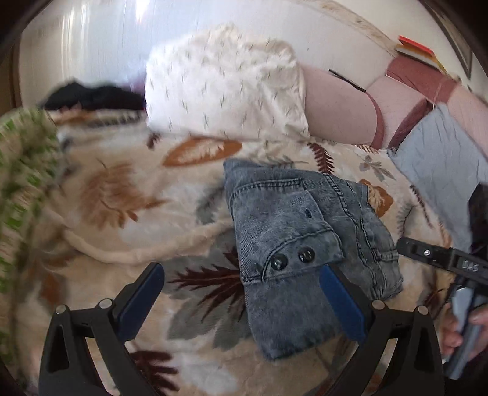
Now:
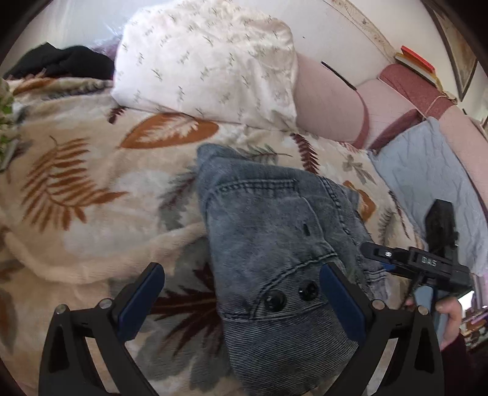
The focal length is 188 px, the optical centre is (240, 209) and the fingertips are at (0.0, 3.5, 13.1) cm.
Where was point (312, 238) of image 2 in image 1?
[313, 219]
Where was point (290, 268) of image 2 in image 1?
[291, 238]
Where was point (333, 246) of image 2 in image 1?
[331, 224]
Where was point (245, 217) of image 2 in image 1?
[259, 206]
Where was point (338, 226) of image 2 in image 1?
[340, 210]
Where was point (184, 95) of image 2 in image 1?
[209, 121]
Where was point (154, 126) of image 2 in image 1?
[187, 149]
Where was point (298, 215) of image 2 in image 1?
[301, 203]
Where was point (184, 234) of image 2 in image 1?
[216, 226]
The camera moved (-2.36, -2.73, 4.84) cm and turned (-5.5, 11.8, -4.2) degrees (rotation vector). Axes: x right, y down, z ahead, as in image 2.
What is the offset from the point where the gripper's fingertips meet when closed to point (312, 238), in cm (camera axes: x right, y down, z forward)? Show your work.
In image 1: (313, 219)
Lens distortion: small
With the camera's turn undone = (313, 219) rotated by (5.5, -11.8, 4.2) degrees = (271, 204)
Parallax in x = 271 - 312 = -41 px
Pixels from centre = 271 - 240 = 31 px
Depth = (focal length × move right - pixels from centre × move ahead) / parallax = (188 × (-2.36) - 31 × 4.84) / (-41) = (-443.68 - 150.04) / (-41) = -593.72 / (-41) = 14.5 cm
Right of the camera ≈ 5.9 cm
Down from the camera ≈ 2.4 cm
Offset = (right, down, depth) - fingertips = (5.9, 2.4, 14.5) - (0.0, 3.5, 13.1) = (5.9, -1.1, 1.4) cm
If I closed now, would that point be between the fingertips? no
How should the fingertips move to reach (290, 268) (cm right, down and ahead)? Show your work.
In image 1: (291, 238)
Lens distortion: small
With the camera's turn undone = (291, 238) rotated by (5.5, -11.8, 4.2) degrees = (249, 221)
Parallax in y = 221 - 268 = -47 px
Pixels from centre = 221 - 209 = 12 px
Depth = (focal length × move down - pixels from centre × move ahead) / parallax = (188 × (-2.73) - 12 × 4.84) / (-47) = (-513.24 - 58.08) / (-47) = -571.32 / (-47) = 12.2 cm
Right of the camera ≈ 3.4 cm
Down from the camera ≈ 4.0 cm
Offset = (right, down, depth) - fingertips = (3.4, 4.0, 12.2) - (0.0, 3.5, 13.1) = (3.4, 0.5, -0.9) cm
If I closed now, would that point be between the fingertips? maybe
